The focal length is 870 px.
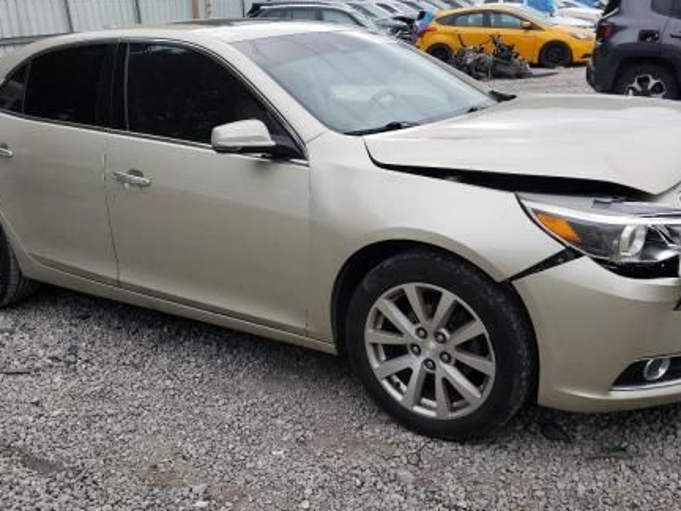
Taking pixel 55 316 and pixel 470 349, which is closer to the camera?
pixel 470 349

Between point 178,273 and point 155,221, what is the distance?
0.26 m

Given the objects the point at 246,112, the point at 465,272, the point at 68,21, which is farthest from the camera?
the point at 68,21

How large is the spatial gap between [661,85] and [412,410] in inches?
351

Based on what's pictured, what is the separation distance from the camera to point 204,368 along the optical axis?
13.7 ft

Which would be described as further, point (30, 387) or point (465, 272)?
point (30, 387)

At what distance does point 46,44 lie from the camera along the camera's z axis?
179 inches

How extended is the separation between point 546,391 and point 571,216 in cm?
65

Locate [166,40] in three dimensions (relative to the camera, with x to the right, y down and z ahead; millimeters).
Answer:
(-823, -1016, 4089)

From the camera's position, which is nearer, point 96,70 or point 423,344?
point 423,344

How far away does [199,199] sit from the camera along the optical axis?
3.81 metres

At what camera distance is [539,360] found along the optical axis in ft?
10.2

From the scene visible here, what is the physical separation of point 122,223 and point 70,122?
632 mm

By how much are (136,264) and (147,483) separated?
1251 mm

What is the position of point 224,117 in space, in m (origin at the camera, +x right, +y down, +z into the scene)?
(-0.51, -0.61, 3.82)

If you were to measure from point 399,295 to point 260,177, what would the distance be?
790 millimetres

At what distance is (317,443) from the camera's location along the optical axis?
3.48 metres

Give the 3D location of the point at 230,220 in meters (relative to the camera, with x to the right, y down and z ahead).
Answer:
(-0.47, -0.15, 3.72)

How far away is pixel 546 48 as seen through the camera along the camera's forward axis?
1985 cm

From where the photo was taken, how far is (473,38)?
1916 cm

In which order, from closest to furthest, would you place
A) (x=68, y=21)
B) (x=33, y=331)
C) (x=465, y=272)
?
(x=465, y=272), (x=33, y=331), (x=68, y=21)

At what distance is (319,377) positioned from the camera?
4.04 m

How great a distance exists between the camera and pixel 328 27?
4.52 m
